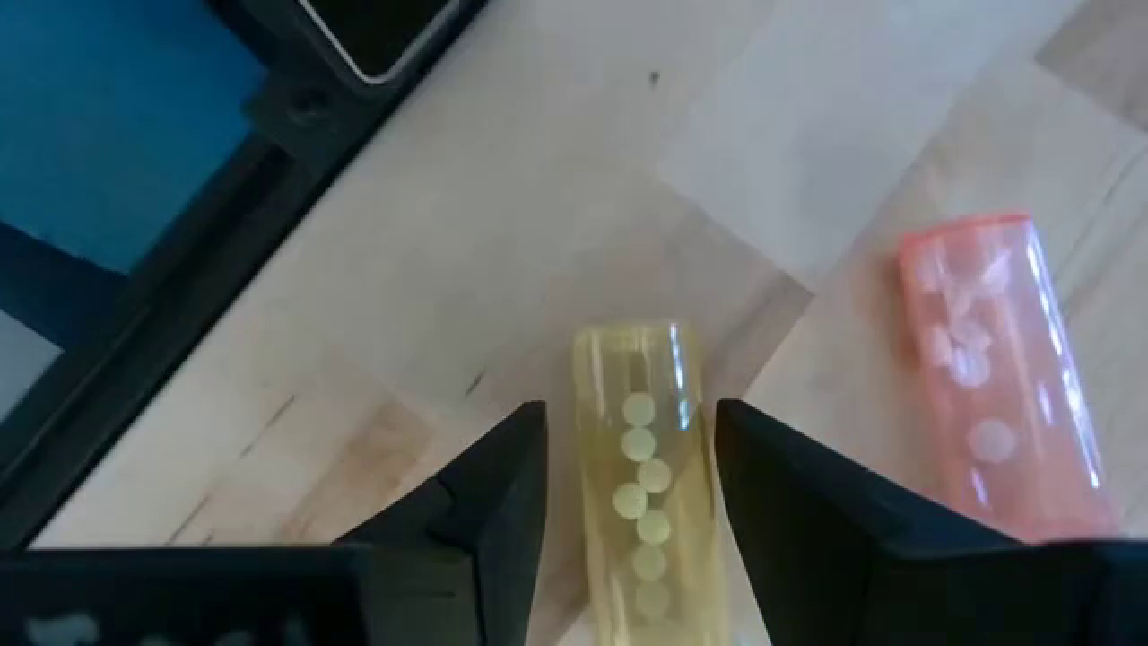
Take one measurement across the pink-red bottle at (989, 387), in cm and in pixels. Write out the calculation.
Physical span ≈ 2.8 cm
Edges: (927, 402), (1075, 367)
Apparent span = √((1075 - 927)² + (402 - 367)²) = 152 px
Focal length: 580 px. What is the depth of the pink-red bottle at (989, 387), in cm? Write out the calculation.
Depth = focal length × physical span / apparent span = 580 × 2.8 / 152 = 10.7 cm
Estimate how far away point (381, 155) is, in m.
0.125
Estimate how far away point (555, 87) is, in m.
0.127
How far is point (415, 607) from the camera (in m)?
0.044
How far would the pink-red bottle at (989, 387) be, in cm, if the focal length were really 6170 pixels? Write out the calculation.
Depth = focal length × physical span / apparent span = 6170 × 2.8 / 152 = 113.7 cm
